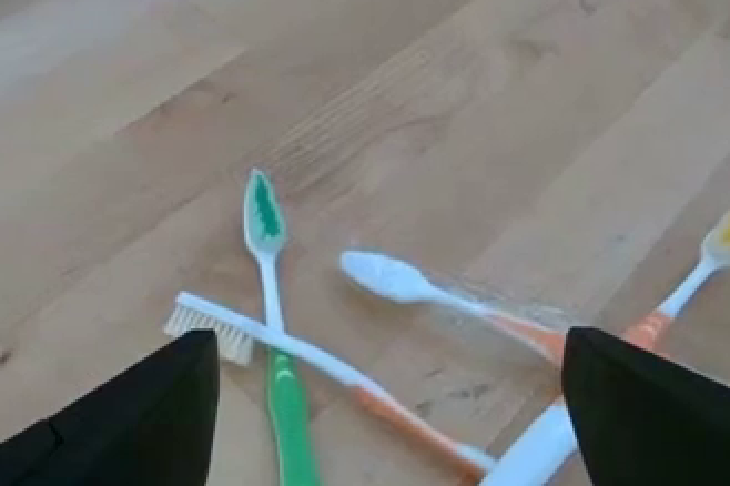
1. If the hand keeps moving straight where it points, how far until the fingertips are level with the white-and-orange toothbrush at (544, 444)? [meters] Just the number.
0.090
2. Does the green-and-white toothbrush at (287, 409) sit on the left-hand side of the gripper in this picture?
Yep.
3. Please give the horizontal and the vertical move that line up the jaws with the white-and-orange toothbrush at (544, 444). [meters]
right 0.059 and down 0.085
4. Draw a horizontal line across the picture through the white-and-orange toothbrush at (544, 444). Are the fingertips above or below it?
Above.
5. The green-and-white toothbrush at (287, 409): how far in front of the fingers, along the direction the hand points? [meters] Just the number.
0.100
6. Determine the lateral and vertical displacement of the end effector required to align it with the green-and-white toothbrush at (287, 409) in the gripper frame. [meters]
left 0.021 and down 0.078
